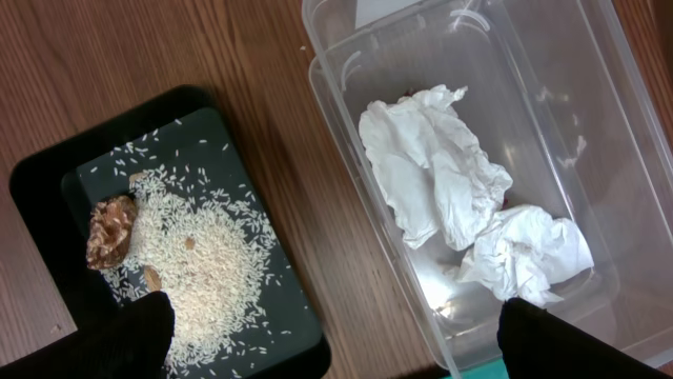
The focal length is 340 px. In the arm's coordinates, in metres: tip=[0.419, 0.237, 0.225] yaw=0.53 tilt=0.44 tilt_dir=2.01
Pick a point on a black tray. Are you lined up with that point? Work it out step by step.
Black tray: pixel (57, 188)
Where the gripper would land: (325, 221)
Gap right in the picture ≈ -0.248 m
Gap up in the picture ≈ 0.027 m
Picture right, in the arm's axes = (cos(yaw), sin(yaw)) = (cos(0.53), sin(0.53)) = (0.863, 0.506)
Picture up, in the arm's axes = (-sin(yaw), cos(yaw)) = (-0.506, 0.863)
Move = gap right · picture right + gap up · picture up = -0.248 · (0.863, 0.506) + 0.027 · (-0.506, 0.863) = (-0.228, -0.102) m
New position = tip + move = (0.419, 0.237) + (-0.228, -0.102) = (0.191, 0.135) m
Distance to move = √((-0.228)² + (-0.102)²) = 0.250 m
Lined up (within 0.02 m)? 0.250 ≥ 0.02, so no
